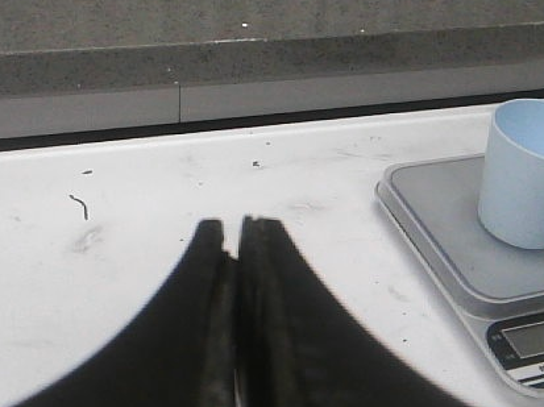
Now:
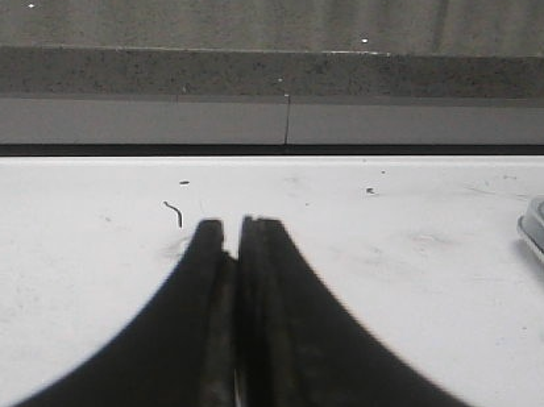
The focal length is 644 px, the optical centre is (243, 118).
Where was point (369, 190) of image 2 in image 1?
[255, 163]
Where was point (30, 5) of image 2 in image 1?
out of view
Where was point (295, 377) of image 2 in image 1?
on the gripper
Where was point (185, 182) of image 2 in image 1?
[88, 172]
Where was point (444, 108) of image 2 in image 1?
[319, 81]
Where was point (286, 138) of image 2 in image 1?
[179, 117]
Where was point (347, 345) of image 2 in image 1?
on the gripper
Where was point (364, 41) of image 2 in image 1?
[244, 26]
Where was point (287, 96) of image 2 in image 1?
[177, 83]
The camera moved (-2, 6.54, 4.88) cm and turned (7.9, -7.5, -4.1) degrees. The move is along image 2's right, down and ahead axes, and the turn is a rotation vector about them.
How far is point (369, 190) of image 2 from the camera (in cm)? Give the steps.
In image 1: (255, 163)
Lens distortion: small
With the camera's turn undone = (255, 163) rotated by (-7.9, 7.5, 4.1) degrees = (335, 259)
Shift in y = 259 - 190 = 69 px
Pixels from centre = 259 - 118 = 141 px
Depth = (focal length * move down - pixels from centre * move ahead) / shift = (644 * 6.54 - 141 * 4.88) / 69 = (4211.76 - 688.08) / 69 = 3523.68 / 69 = 51.1 cm
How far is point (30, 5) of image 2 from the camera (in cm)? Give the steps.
In image 1: out of view, so can't triangulate
Estimated depth ≈ 59.8 cm
